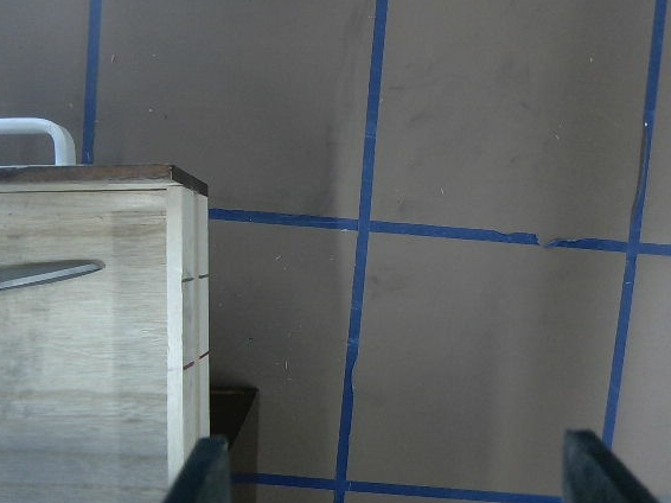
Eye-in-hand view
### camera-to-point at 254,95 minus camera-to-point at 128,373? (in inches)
about 3.9 inches

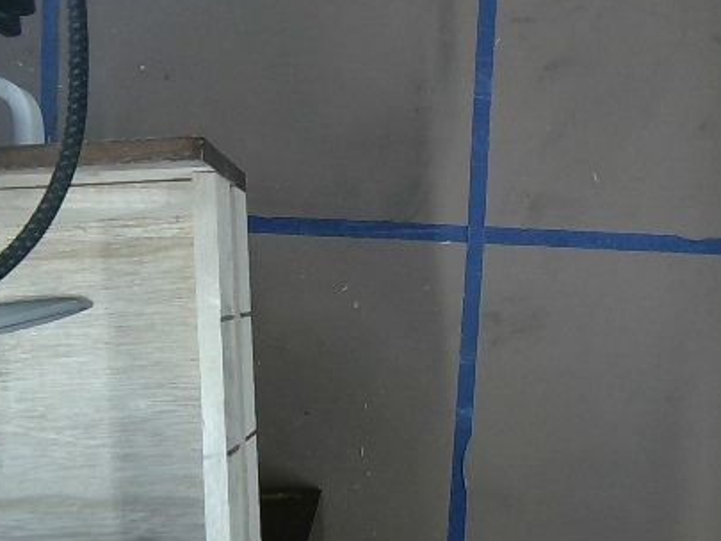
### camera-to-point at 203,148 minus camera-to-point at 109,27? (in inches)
about -6.6 inches

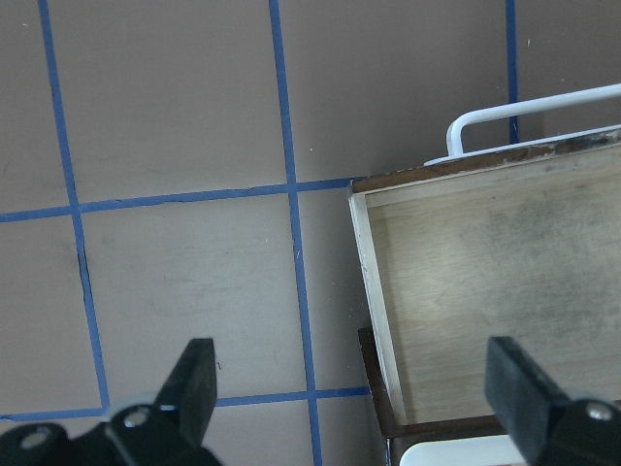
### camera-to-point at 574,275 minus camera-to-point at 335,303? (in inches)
about -5.1 inches

